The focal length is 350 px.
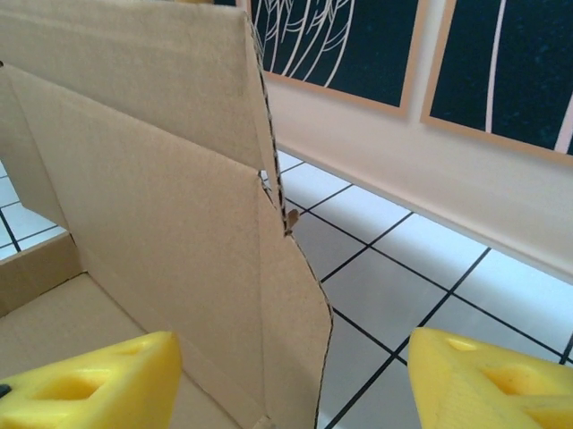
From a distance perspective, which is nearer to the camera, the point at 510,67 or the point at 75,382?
the point at 75,382

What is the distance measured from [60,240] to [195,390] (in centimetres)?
20.2

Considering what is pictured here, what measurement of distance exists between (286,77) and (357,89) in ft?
0.487

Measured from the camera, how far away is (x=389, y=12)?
425 millimetres

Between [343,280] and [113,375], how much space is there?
316 mm

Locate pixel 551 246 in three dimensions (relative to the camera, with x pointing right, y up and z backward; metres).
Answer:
(0.298, -0.032, -0.393)

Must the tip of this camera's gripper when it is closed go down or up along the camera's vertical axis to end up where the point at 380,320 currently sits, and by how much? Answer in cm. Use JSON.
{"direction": "down", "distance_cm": 6.0}

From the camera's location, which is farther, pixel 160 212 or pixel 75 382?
pixel 160 212

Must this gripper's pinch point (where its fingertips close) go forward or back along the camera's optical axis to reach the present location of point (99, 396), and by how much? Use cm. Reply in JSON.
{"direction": "back", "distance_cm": 3.2}

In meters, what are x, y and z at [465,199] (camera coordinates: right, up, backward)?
(0.227, 0.023, -0.446)

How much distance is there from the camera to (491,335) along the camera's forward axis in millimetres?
311

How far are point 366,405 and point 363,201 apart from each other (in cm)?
28.0

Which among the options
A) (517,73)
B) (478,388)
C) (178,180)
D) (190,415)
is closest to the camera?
(478,388)

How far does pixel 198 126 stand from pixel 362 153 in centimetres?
44.9

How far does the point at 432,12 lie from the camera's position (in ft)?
1.277

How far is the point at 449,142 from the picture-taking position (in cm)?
43.4

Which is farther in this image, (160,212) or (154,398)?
(160,212)

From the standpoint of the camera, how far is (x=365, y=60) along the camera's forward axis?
47.4cm

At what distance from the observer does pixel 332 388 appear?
0.901ft

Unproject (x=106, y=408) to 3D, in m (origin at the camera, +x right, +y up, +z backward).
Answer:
(-0.030, -0.032, -0.059)

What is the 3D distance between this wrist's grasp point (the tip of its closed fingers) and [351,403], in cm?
20.7

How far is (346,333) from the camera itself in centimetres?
31.5

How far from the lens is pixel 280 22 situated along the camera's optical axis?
55.8 centimetres

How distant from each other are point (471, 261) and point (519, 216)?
3.35 inches

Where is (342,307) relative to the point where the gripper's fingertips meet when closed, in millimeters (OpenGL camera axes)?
(52, -52, -246)

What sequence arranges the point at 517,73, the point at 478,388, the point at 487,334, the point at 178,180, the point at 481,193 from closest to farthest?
the point at 478,388, the point at 178,180, the point at 487,334, the point at 517,73, the point at 481,193

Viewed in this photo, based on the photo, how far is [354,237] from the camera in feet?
1.392
